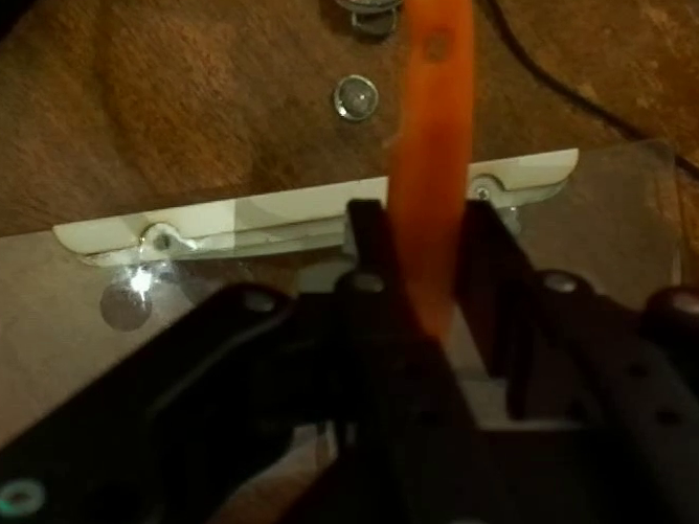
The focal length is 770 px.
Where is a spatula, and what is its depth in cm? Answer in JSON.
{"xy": [434, 137], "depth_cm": 14.9}
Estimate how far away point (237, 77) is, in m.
0.321
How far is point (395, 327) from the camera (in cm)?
11.1
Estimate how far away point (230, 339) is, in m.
0.110
